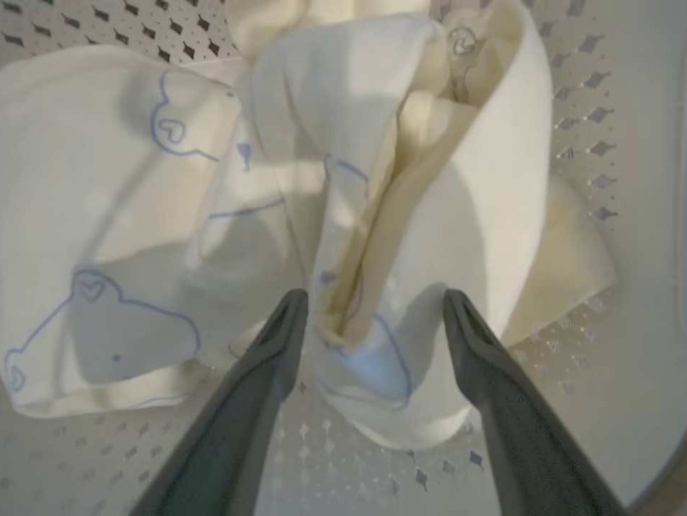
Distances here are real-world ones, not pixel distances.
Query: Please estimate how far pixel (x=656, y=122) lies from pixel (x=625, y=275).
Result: 125 mm.
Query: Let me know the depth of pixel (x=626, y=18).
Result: 220 mm.
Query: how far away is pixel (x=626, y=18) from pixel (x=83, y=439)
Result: 433 mm.
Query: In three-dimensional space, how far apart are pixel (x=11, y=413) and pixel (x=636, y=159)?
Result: 434 mm.
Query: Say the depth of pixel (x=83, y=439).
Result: 192 mm.
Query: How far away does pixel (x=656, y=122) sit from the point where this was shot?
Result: 241 mm.
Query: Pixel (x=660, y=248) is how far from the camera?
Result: 265 mm.
